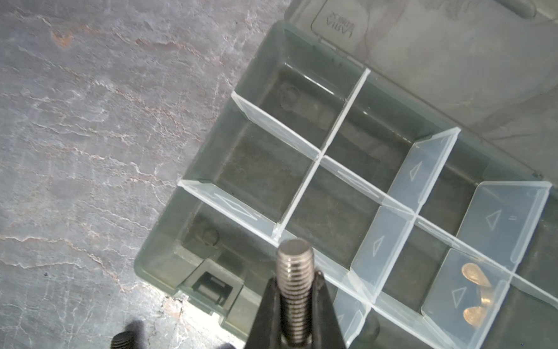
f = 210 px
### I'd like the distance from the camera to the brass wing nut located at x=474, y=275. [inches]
roughly 6.1 in

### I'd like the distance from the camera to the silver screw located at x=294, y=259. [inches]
roughly 2.9 in

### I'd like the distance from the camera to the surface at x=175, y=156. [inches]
roughly 8.0 in

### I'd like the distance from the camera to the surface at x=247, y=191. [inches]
roughly 7.7 in

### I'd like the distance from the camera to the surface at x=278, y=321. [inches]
roughly 2.5 in

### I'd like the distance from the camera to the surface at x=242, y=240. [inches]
roughly 7.7 in

